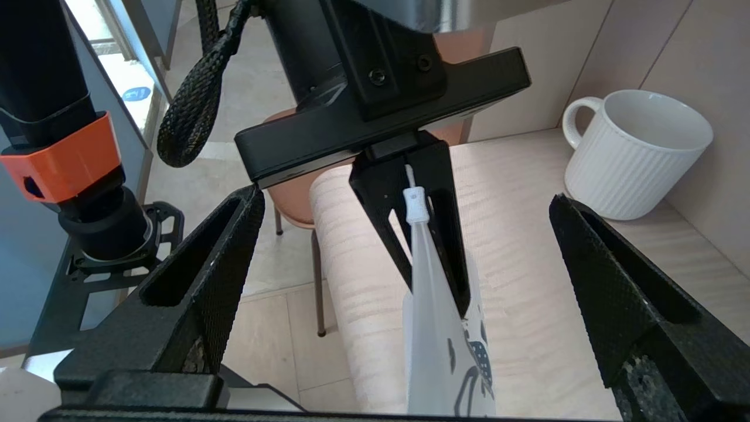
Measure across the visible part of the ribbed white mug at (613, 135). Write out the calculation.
Actual span ≈ 12.0 cm
Edges: (575, 101), (672, 188)
Span in the image = √((672 − 575)² + (188 − 101)²) = 130 px
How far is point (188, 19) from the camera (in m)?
2.464
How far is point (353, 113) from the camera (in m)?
0.136
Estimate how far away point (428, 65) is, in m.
0.132
